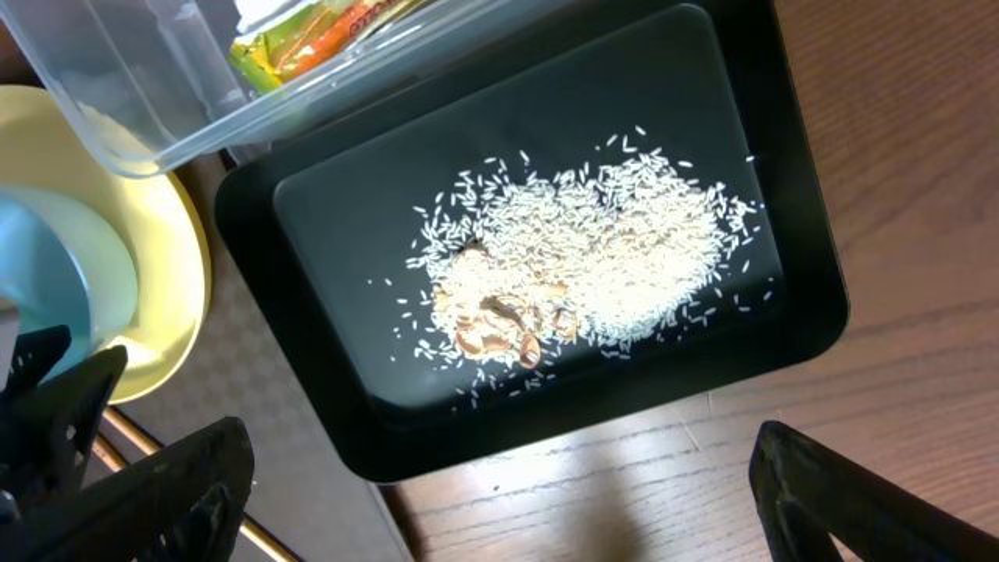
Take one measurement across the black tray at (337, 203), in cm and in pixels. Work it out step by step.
Actual size ≈ 27.3 cm
Edges: (258, 302), (804, 138)
Size in the image = √((804 - 258)² + (302 - 138)²) = 570 px
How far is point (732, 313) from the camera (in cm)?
27.6
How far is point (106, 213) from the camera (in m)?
0.295
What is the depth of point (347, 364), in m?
0.306
